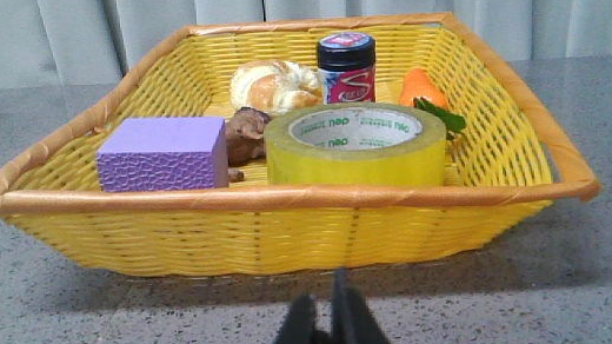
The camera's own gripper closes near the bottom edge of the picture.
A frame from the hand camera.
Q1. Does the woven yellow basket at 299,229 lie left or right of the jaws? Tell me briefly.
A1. Easy: left.

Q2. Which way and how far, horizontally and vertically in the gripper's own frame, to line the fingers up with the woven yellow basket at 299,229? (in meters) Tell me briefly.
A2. The gripper should go 0.013 meters left and 0.048 meters down.

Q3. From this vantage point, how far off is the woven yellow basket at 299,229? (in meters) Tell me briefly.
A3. 0.276 meters, roughly.

